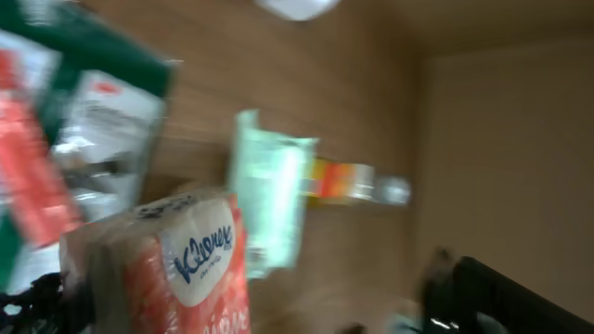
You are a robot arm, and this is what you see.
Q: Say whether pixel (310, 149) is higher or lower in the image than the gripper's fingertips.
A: higher
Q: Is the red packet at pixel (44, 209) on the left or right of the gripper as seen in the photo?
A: left
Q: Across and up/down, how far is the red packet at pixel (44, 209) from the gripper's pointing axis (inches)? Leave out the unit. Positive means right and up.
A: [-6.2, -1.3]
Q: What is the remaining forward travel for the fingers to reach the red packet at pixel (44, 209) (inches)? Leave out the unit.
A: 3.4
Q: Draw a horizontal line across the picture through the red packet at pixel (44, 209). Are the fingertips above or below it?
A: below
